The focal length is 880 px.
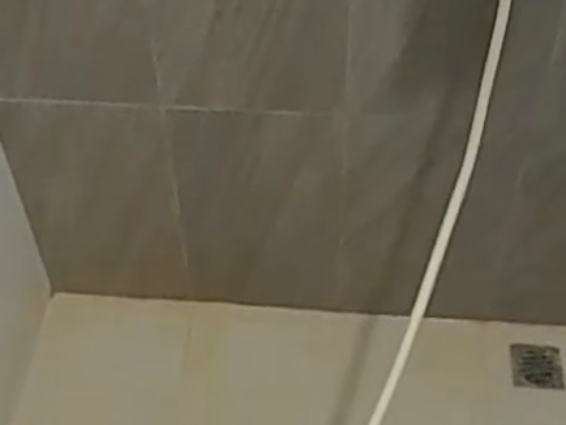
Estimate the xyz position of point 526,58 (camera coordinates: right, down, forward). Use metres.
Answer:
(0.362, -0.230, 1.287)

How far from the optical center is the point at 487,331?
172.9 centimetres

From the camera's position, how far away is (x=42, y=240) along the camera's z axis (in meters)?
1.580

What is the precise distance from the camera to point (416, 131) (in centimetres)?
135.0

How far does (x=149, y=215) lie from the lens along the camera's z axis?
1.556 m

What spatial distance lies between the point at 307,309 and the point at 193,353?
0.250 meters

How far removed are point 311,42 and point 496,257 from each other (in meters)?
0.611

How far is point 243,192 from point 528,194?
49.3 cm

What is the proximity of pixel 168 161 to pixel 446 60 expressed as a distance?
49.7 centimetres

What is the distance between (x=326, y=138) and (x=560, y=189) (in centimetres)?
42.2

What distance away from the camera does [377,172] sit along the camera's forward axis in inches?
55.90

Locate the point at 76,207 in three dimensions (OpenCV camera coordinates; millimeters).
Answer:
(-360, -10, 1540)

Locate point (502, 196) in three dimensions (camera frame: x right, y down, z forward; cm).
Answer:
(38.5, -3.0, 153.9)

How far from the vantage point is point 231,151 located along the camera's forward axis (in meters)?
1.423

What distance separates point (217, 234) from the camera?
5.148 feet

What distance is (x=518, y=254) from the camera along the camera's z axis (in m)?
1.599

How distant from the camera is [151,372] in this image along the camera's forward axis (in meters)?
1.794

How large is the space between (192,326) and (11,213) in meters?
0.466
